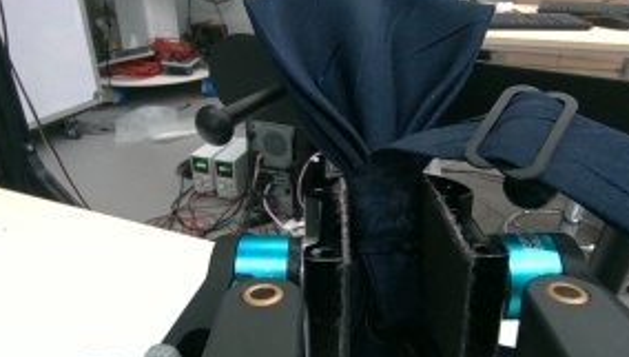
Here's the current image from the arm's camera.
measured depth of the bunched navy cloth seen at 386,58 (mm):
102
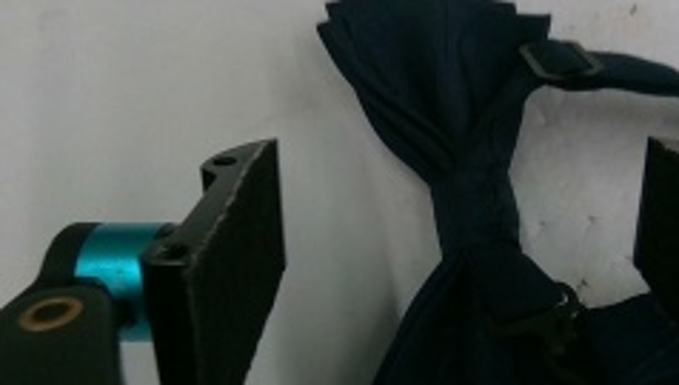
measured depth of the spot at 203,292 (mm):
71
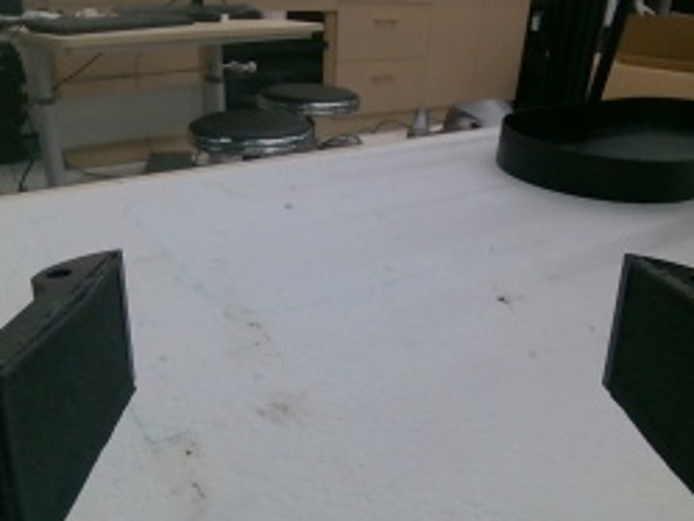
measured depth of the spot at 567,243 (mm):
367
